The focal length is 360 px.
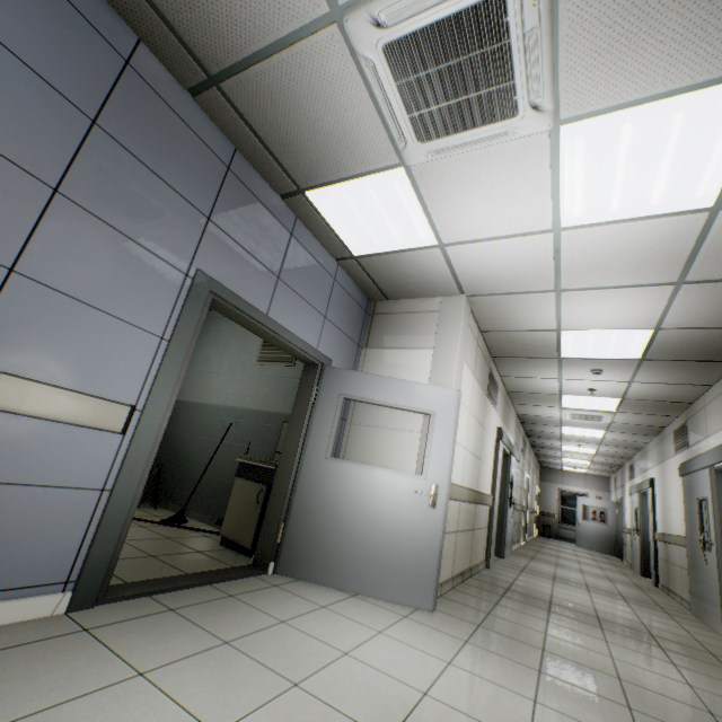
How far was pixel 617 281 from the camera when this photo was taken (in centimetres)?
354

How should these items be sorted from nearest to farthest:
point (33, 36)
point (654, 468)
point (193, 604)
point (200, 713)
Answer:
point (200, 713) → point (33, 36) → point (193, 604) → point (654, 468)

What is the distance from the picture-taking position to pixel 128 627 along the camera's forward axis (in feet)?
6.41

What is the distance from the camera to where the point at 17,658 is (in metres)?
1.54

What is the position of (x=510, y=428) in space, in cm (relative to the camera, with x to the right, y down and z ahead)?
(349, 157, 843)

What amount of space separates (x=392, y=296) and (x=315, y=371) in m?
1.54

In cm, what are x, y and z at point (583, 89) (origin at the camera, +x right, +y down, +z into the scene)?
(125, -152, 203)

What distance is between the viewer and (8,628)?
5.67 ft

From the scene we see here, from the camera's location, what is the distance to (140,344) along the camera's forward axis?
230 centimetres

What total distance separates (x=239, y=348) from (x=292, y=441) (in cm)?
268

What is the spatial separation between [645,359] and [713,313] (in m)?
1.42

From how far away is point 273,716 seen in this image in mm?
1515

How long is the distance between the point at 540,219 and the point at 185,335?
9.61 feet

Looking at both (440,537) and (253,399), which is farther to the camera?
(253,399)

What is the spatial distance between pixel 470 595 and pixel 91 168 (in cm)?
509

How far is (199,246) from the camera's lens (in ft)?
8.69

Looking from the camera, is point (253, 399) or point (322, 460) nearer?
point (322, 460)

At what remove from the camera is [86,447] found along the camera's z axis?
2057 mm

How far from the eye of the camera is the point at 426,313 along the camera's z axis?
14.8 feet

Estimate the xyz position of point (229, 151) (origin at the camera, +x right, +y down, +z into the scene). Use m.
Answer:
(-1.04, -1.66, 2.86)

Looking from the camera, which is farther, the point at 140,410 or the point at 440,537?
the point at 440,537

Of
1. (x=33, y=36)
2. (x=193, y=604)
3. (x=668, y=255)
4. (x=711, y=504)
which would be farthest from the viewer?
(x=711, y=504)

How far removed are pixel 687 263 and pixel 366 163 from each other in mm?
2905
